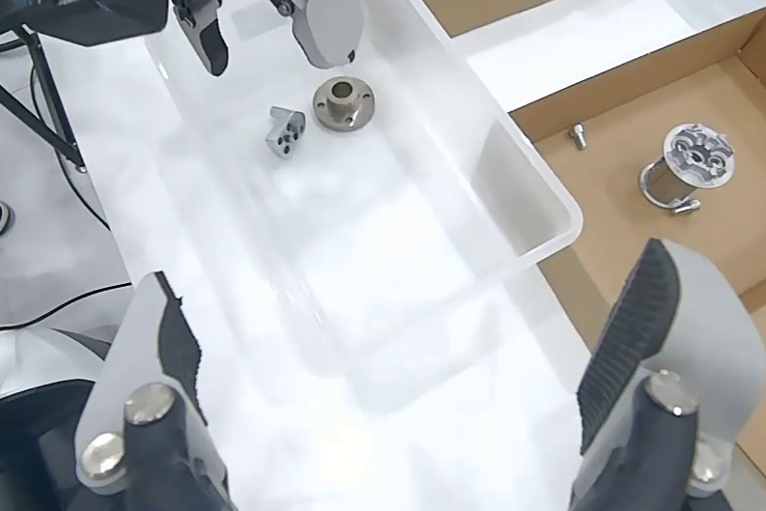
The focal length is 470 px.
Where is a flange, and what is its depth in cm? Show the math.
Location: (345, 104)
Edges: (312, 104), (374, 104)
Span in pixels = 374 - 312 = 62 px
Real span ≈ 5.5 cm
Distance from the camera = focal length × real span / span in pixels = 470 × 5.5 / 62 = 41.7 cm
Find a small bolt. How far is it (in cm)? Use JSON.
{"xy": [580, 134], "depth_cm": 42.2}
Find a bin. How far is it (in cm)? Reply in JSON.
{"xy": [530, 171], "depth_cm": 32.7}
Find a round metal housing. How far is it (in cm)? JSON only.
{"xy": [690, 164], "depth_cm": 36.7}
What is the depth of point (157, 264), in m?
0.36
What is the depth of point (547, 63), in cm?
44.7
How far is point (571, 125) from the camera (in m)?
0.43
